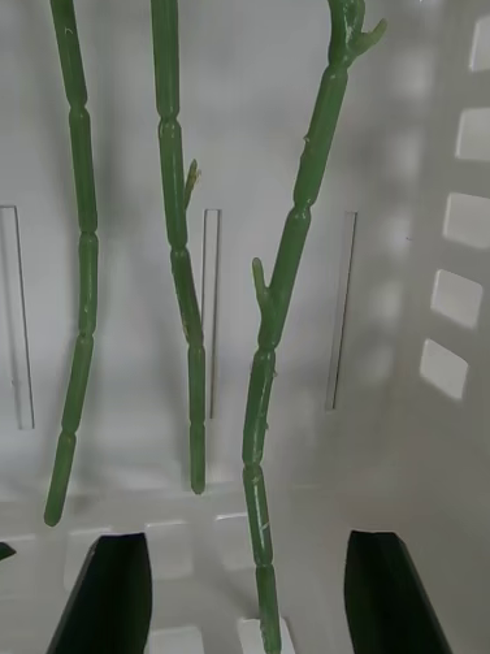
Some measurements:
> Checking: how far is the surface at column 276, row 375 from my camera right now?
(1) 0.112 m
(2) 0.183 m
2
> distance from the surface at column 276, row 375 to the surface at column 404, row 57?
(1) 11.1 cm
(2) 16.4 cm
1
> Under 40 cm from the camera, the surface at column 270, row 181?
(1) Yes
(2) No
1
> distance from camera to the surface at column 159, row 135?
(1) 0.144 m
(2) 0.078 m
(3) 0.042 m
1
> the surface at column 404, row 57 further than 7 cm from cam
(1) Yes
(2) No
1
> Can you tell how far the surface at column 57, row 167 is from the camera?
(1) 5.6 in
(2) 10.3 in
1
